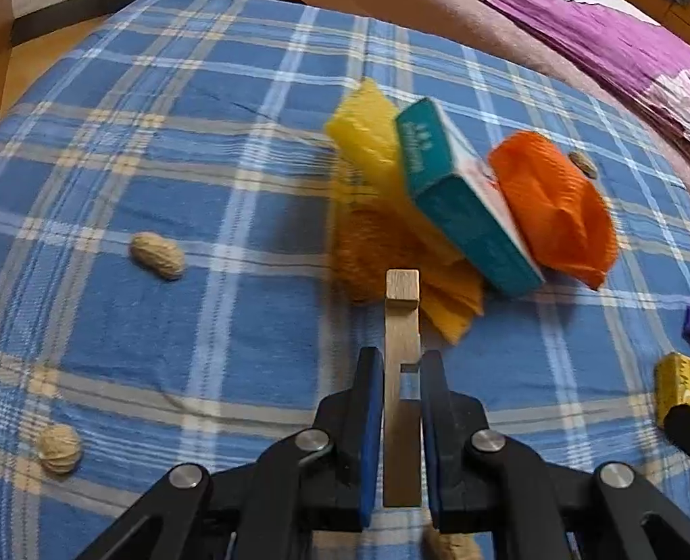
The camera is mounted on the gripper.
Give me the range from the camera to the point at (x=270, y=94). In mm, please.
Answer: 239
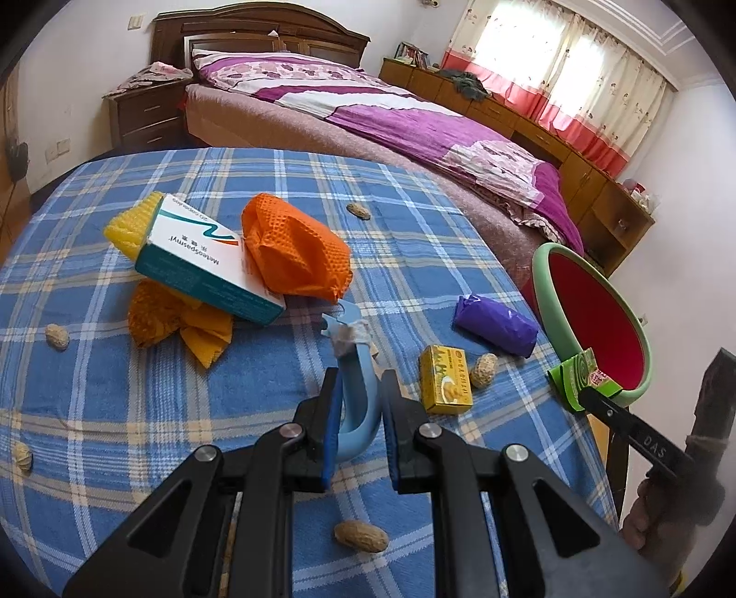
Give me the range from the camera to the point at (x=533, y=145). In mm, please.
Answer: 2153
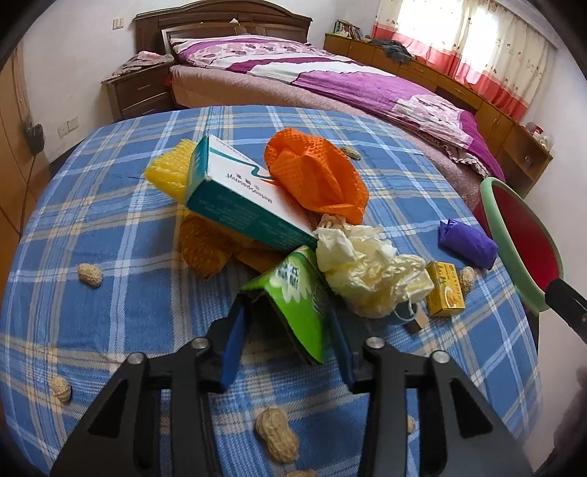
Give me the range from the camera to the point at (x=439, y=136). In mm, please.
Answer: 556
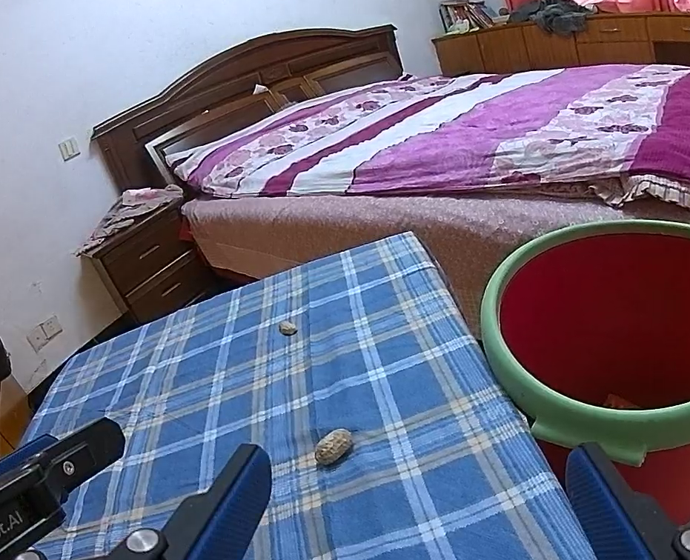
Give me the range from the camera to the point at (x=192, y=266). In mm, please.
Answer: 1929
